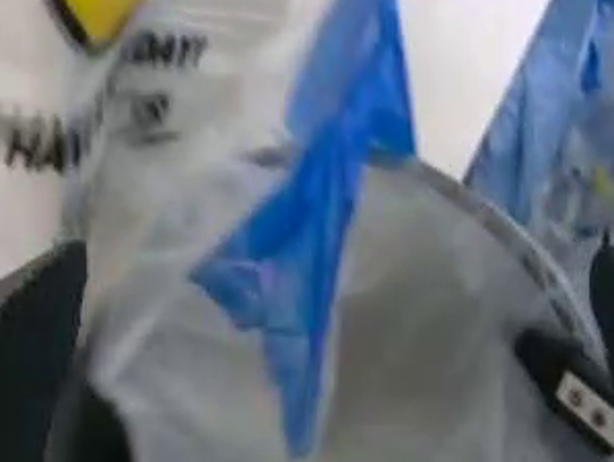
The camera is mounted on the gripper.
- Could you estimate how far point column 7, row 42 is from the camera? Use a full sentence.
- Relative to the camera, point column 7, row 42 sits at a depth of 31.6 centimeters.
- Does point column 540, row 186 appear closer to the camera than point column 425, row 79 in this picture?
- nope
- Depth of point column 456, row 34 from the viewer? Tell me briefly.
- The scene depth at point column 456, row 34 is 65.5 centimeters.
